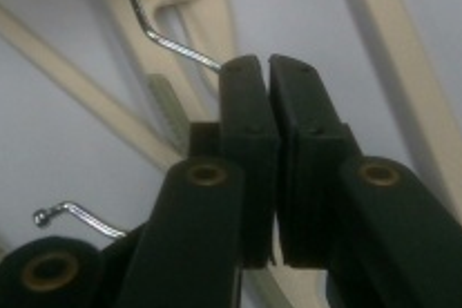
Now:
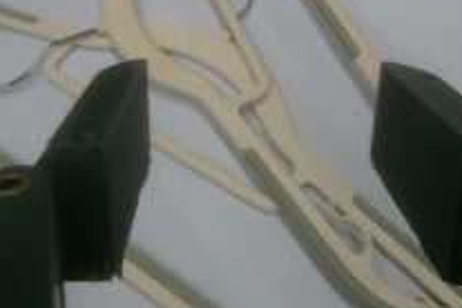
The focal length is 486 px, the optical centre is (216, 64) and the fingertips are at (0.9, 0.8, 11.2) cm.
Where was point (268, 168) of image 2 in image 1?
[180, 104]
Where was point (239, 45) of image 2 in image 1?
out of view
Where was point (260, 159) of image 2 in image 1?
[170, 90]
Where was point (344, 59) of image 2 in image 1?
out of view
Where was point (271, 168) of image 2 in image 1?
[183, 105]
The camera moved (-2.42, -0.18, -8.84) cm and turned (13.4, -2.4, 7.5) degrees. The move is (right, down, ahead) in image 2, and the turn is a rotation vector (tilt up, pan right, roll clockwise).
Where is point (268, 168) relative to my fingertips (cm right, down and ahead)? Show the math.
In image 1: (180, 104)
Lens distortion: small
Without the rotation = (180, 104) rotated by (-13.4, 2.4, -7.5) degrees = (213, 226)
Shift in y = 226 - 168 = 58 px
Pixels from centre = 226 - 64 = 162 px
Depth = (focal length × move down - pixels from centre × move ahead) / shift = (486 × (-0.18) - 162 × (-8.84)) / 58 = (-87.48 - (-1432.08)) / 58 = 1344.6 / 58 = 23.2 cm
Right of the camera = (x - centre x) × depth / focal length = (268 - 216) × 23.2 / 486 = 2.5 cm
Down from the camera = (y - centre y) × depth / focal length = (168 - 64) × 23.2 / 486 = 5.0 cm
From the fingertips = (right, down, depth) - fingertips = (2.5, 5.0, 23.2) - (0.9, 0.8, 11.2) = (1.6, 4.2, 12.0) cm
Between the fingers? no
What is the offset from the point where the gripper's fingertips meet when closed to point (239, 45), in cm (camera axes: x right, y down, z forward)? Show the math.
In image 1: out of view, so can't triangulate
Estimated depth ≈ 26.7 cm
Right of the camera = (x - centre x) × depth / focal length = (239 - 216) × 26.7 / 486 = 1.3 cm
Down from the camera = (y - centre y) × depth / focal length = (45 - 64) × 26.7 / 486 = -1.0 cm
From the fingertips = (right, down, depth) - fingertips = (1.3, -1.0, 26.7) - (0.9, 0.8, 11.2) = (0.4, -1.8, 15.5) cm
Between the fingers? no
